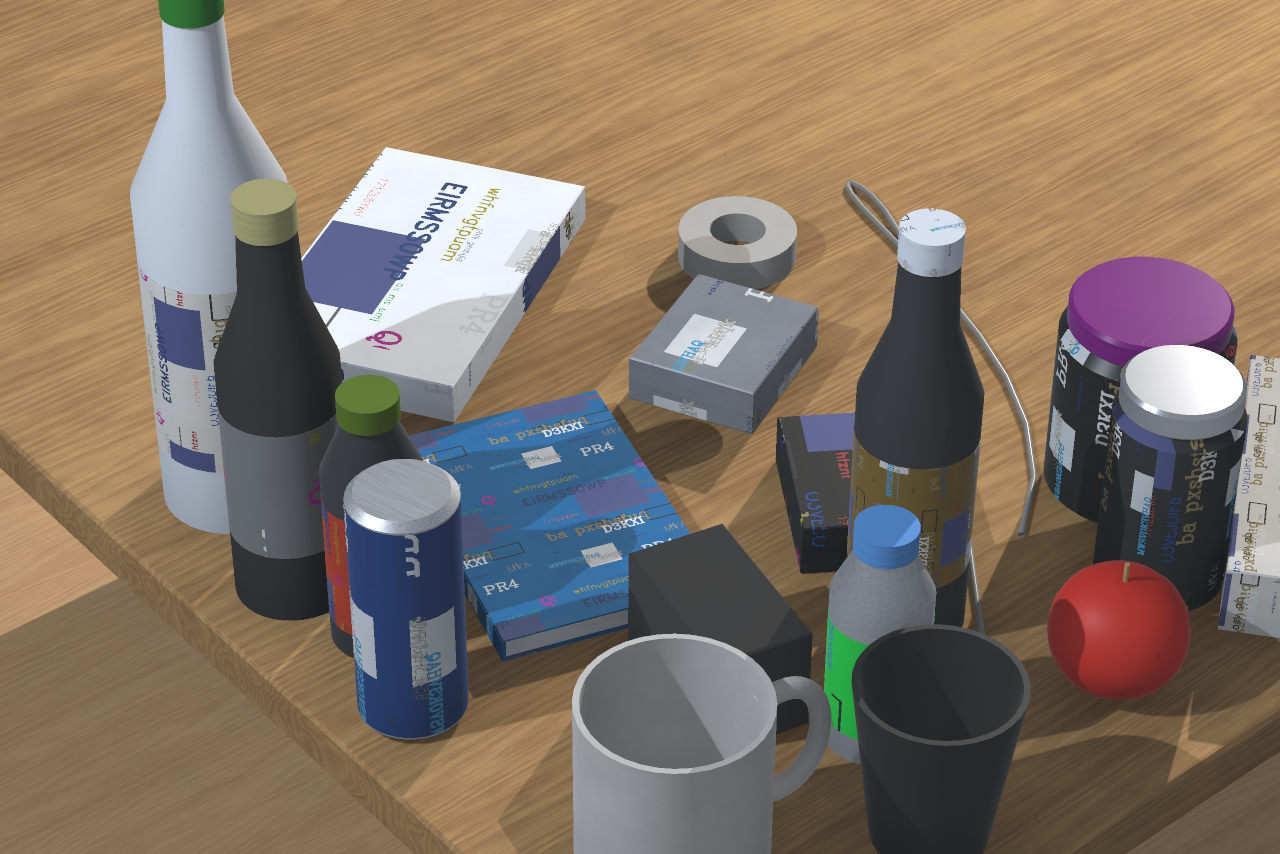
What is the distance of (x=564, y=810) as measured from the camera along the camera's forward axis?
1453 mm

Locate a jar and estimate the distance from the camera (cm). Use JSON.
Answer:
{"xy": [1174, 467], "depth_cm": 149.8}

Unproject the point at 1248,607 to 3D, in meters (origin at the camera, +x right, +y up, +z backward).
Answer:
(0.298, -0.088, -1.541)

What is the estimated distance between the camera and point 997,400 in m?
1.700

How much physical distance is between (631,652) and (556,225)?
45.1 cm

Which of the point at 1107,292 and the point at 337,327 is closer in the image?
the point at 1107,292

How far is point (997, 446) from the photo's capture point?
166.9 cm

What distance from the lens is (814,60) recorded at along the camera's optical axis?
197.8 cm

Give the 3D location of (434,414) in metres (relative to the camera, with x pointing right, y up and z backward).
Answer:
(-0.110, 0.007, -1.683)

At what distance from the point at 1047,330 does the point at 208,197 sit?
1.662 feet

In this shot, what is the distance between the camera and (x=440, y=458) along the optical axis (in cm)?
163.7

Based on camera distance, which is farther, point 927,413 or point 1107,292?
point 1107,292

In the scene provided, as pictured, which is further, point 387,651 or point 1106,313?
point 1106,313

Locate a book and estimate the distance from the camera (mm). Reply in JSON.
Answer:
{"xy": [550, 519], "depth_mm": 1598}

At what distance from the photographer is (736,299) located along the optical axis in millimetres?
1725

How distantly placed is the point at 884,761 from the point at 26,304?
63.2cm

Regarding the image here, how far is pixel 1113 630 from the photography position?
147.3cm

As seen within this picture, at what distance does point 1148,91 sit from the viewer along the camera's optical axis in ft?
6.399

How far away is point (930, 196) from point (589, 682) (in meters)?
0.572
